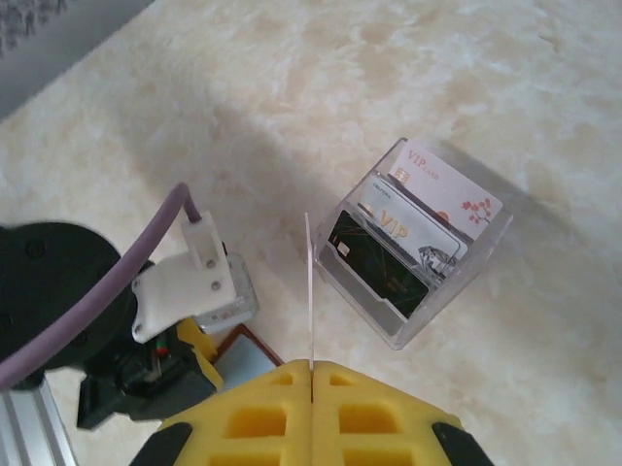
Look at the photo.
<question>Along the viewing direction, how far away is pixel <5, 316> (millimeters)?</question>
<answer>130 mm.</answer>
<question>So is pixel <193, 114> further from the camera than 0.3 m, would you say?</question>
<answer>Yes.</answer>
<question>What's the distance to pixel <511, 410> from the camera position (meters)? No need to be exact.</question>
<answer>0.26 m.</answer>
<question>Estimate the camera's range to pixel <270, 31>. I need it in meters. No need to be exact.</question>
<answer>0.49 m.</answer>
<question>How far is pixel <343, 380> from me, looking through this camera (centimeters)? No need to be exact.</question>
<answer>8 cm.</answer>
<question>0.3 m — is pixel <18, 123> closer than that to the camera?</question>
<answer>No.</answer>
